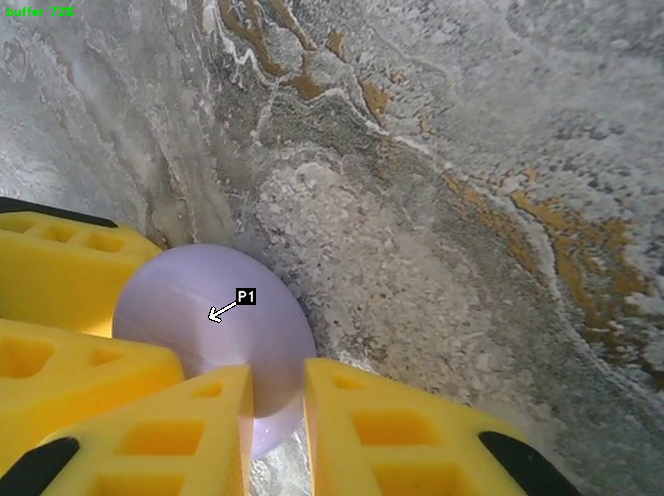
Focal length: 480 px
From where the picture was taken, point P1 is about 9cm away.
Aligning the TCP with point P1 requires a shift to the left.
